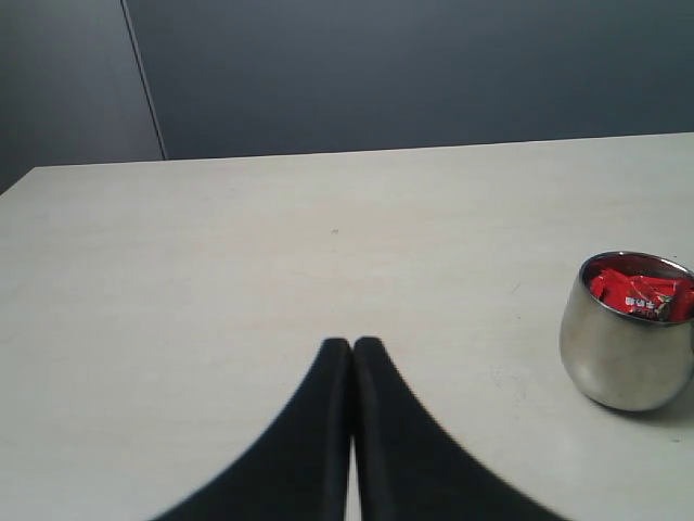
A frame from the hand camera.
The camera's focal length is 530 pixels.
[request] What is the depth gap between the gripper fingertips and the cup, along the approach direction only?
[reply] 6.6 inches.
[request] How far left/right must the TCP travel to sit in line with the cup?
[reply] Right 6.3 inches.
